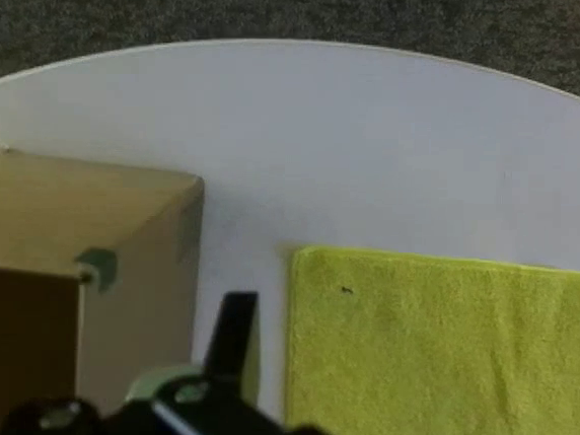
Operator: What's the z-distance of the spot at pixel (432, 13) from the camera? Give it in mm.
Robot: 1268 millimeters
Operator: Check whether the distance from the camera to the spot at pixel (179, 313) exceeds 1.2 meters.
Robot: no
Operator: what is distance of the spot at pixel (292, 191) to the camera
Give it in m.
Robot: 0.580 meters
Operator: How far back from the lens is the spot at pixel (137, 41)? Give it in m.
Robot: 1.305 meters
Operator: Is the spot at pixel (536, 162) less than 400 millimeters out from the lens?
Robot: no
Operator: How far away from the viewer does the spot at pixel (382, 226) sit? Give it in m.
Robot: 0.580 meters
